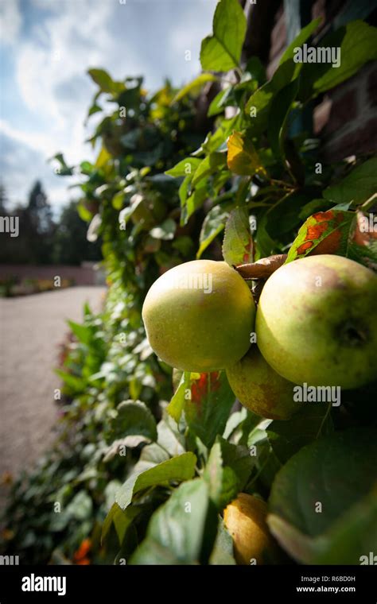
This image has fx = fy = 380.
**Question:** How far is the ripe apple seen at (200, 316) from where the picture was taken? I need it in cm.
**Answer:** Looks like 24.7cm.

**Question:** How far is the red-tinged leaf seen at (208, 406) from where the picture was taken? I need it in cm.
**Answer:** Looks like 34.5cm.

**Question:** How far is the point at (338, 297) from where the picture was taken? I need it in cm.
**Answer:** Looks like 21.1cm.

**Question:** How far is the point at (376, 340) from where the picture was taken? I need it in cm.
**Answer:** Looks like 21.0cm.

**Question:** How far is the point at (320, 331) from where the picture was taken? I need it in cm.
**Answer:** Looks like 21.1cm.

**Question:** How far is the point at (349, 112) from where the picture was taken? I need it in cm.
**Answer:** Looks like 47.2cm.

